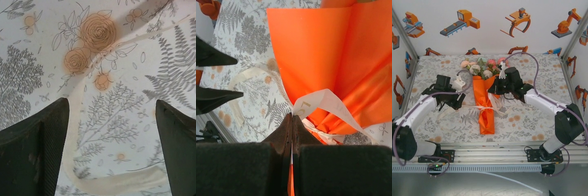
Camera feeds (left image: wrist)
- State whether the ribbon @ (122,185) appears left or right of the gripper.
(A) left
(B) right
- B
